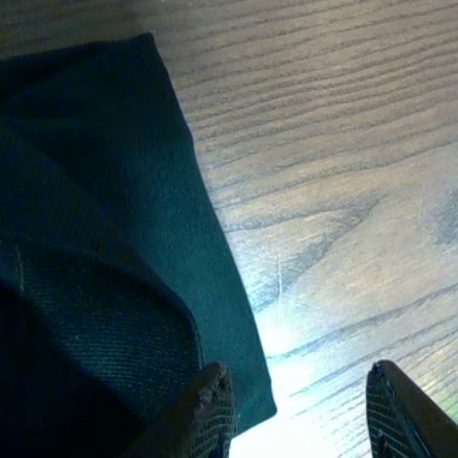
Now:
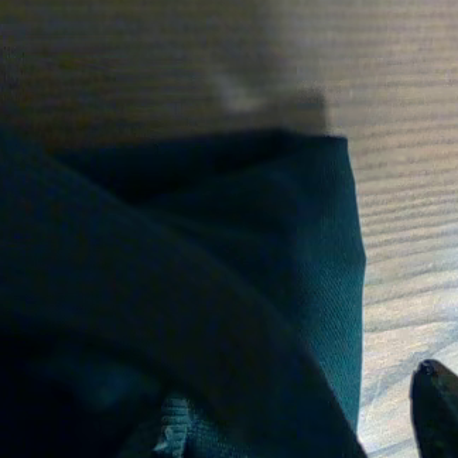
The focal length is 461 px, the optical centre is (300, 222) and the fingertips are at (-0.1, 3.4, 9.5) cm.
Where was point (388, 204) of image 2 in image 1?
[233, 101]
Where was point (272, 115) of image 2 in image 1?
[85, 31]
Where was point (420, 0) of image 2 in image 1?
out of view
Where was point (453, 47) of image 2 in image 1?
out of view
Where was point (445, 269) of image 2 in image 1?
[317, 158]
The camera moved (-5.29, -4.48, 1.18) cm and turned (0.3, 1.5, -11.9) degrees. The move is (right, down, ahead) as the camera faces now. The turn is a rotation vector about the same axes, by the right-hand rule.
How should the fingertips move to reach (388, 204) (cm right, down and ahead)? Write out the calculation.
In image 1: (233, 101)
Lens distortion: small
Without the rotation = (233, 101) rotated by (-0.3, -1.5, 11.9) degrees = (247, 91)
Disparity in x = 247 - 388 = -141 px
Pixels from centre = 247 - 300 = -53 px
Depth = (focal length · move right - pixels from centre · move ahead) / disparity = (461 · (-5.29) - (-53) · 1.18) / (-141) = (-2438.69 - (-62.54)) / (-141) = -2376.15 / (-141) = 16.9 cm
Right of the camera = (x - centre x) · depth / focal length = (388 - 300) · 16.9 / 461 = 3.2 cm
Down from the camera = (y - centre y) · depth / focal length = (204 - 222) · 16.9 / 461 = -0.7 cm
From the fingertips = (right, down, depth) - fingertips = (3.2, -0.7, 16.9) - (-0.1, 3.4, 9.5) = (3.3, -4.1, 7.4) cm
Between the fingers? no
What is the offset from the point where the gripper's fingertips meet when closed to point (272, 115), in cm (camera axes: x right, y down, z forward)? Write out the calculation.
In image 1: (85, 31)
Lens distortion: small
Without the rotation = (85, 31) rotated by (-0.3, -1.5, 11.9) degrees = (115, -10)
Disparity in x = 115 - 272 = -157 px
Pixels from centre = 115 - 300 = -185 px
Depth = (focal length · move right - pixels from centre · move ahead) / disparity = (461 · (-5.29) - (-185) · 1.18) / (-157) = (-2438.69 - (-218.3)) / (-157) = -2220.39 / (-157) = 14.1 cm
Right of the camera = (x - centre x) · depth / focal length = (272 - 300) · 14.1 / 461 = -0.9 cm
Down from the camera = (y - centre y) · depth / focal length = (115 - 222) · 14.1 / 461 = -3.3 cm
From the fingertips = (right, down, depth) - fingertips = (-0.9, -3.3, 14.1) - (-0.1, 3.4, 9.5) = (-0.8, -6.7, 4.6) cm
Between the fingers? no
